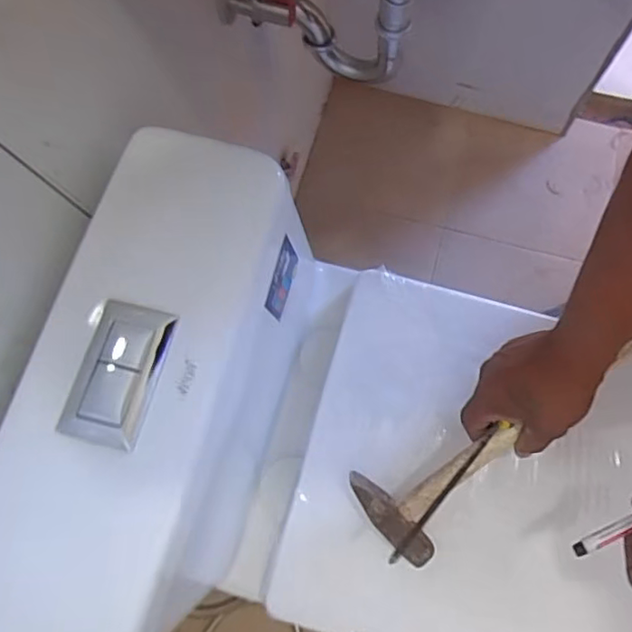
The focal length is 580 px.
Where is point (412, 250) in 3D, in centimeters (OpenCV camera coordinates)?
(18.0, -12.2, 104.9)

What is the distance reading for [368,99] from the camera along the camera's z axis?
1.083m

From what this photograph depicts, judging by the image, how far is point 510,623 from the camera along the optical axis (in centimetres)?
54.6

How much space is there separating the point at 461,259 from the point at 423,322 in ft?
1.548

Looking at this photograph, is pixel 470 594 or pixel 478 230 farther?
pixel 478 230

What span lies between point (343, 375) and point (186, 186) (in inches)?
10.77

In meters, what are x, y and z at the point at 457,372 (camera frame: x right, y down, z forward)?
(0.147, 0.057, 0.596)

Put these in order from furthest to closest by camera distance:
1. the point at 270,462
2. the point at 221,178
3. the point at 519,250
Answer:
1. the point at 519,250
2. the point at 270,462
3. the point at 221,178

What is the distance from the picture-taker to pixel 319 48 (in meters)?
0.657

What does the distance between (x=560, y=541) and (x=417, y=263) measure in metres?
0.578

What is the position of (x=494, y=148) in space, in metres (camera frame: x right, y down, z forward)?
(0.354, -0.332, 1.082)

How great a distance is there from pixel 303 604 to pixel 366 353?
22.9 cm

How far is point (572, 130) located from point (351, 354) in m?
0.728

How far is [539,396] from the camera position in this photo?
46.2 cm

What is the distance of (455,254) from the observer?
104.0 cm

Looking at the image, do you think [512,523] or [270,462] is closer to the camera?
[512,523]

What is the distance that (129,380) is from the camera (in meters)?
0.378

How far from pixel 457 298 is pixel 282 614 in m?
0.332

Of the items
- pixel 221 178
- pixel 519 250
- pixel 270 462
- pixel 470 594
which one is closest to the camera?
pixel 221 178

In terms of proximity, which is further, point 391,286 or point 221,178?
point 391,286

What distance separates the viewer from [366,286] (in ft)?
2.011

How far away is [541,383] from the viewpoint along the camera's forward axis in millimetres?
453

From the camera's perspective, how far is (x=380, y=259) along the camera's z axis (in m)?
1.054
